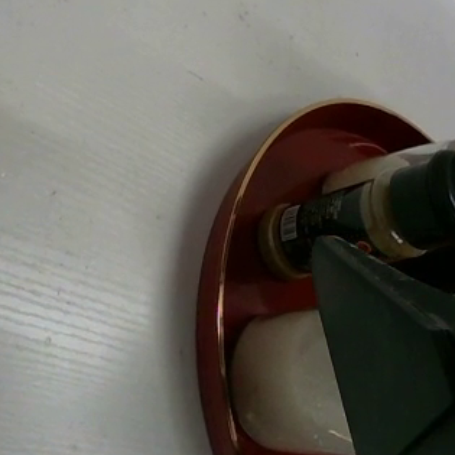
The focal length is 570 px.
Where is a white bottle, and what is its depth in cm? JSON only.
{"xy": [283, 382], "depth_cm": 23.5}
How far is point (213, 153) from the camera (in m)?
0.30
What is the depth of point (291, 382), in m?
0.23
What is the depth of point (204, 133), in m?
0.30
